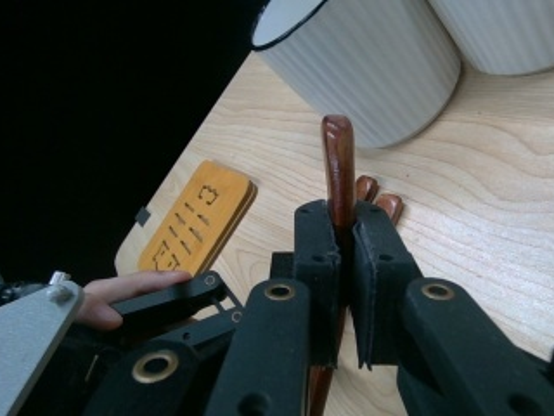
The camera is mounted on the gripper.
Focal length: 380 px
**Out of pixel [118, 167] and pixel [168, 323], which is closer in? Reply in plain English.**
Pixel [168, 323] is nearer.

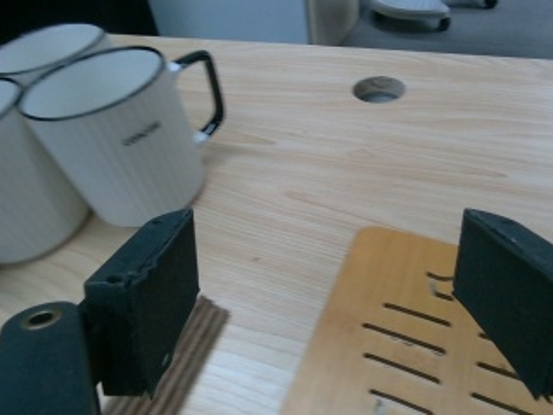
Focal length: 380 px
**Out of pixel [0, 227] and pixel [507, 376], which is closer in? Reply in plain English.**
Pixel [507, 376] is nearer.

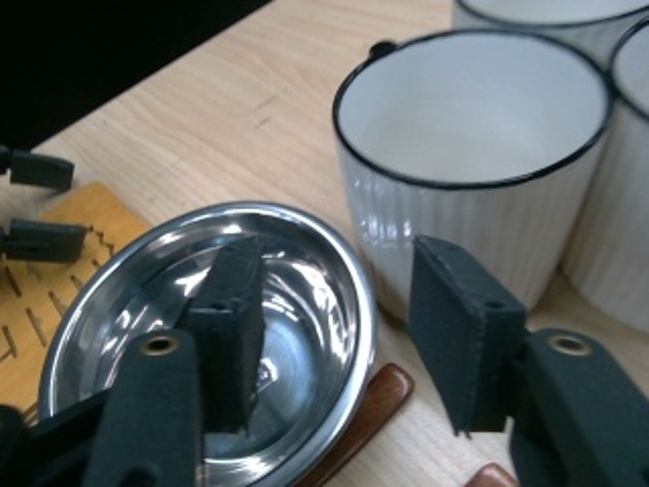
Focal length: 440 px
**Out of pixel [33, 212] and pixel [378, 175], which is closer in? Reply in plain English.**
Pixel [378, 175] is nearer.

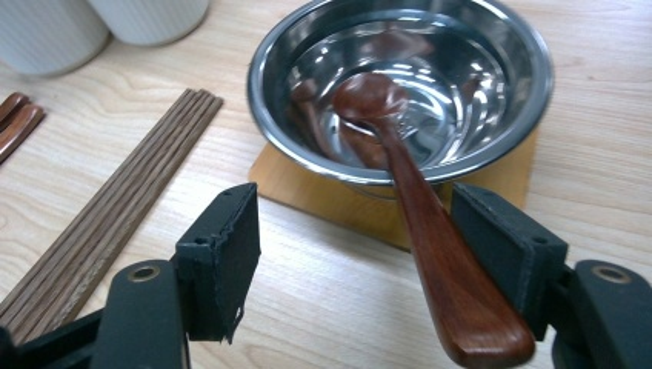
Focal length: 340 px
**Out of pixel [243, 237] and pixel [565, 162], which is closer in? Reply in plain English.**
Pixel [243, 237] is nearer.

